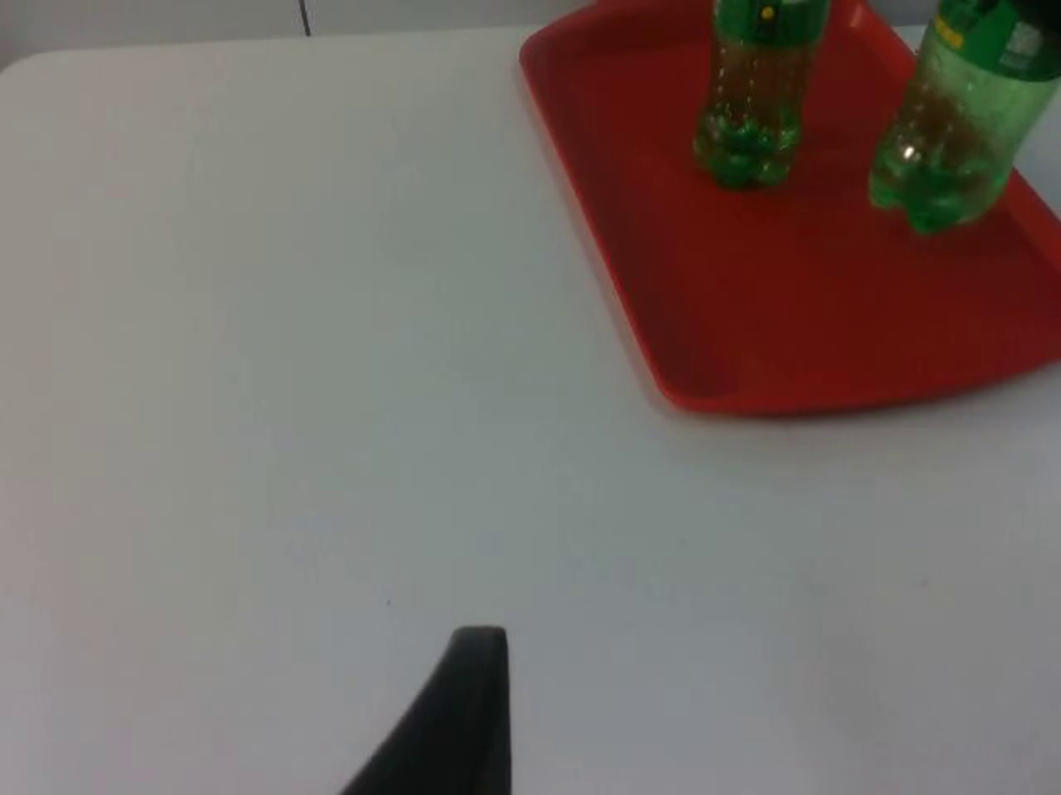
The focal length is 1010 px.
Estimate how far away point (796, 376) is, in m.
0.519
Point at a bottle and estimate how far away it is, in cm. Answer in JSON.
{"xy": [765, 40], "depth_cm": 52.9}
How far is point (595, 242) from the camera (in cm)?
56.4
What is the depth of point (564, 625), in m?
0.432
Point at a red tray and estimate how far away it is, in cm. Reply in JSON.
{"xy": [789, 298], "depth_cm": 55.4}
